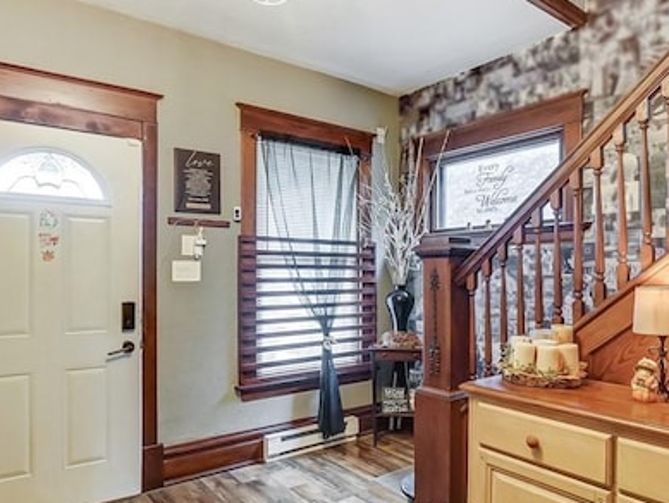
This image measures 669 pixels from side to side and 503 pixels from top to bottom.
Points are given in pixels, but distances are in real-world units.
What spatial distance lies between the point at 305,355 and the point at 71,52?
2.51 m

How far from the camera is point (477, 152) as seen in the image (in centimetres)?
404

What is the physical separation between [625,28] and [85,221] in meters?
3.44

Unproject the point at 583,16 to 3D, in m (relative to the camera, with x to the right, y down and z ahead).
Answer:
(1.61, -1.51, 3.25)

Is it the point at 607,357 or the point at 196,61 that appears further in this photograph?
the point at 196,61

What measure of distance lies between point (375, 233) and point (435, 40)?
1601 millimetres

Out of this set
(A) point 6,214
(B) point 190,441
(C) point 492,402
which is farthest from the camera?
(B) point 190,441

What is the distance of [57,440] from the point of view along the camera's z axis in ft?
9.78

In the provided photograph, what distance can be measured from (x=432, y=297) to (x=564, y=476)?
41.8 inches

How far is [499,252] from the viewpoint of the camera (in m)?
2.38

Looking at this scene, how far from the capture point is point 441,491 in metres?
2.37

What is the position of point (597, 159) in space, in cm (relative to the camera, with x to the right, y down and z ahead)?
(106, -37, 199)

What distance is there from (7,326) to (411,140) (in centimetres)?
327

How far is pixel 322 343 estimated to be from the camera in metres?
4.04

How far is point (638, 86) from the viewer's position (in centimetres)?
186

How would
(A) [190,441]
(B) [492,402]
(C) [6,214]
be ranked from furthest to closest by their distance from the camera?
1. (A) [190,441]
2. (C) [6,214]
3. (B) [492,402]

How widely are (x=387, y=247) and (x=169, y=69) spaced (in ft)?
6.94

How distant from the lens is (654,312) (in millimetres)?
1609

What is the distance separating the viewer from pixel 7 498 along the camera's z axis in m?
2.83

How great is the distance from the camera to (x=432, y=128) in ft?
14.3

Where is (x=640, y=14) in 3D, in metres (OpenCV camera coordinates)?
(1.83, -1.41, 2.99)

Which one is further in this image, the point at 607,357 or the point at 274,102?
the point at 274,102
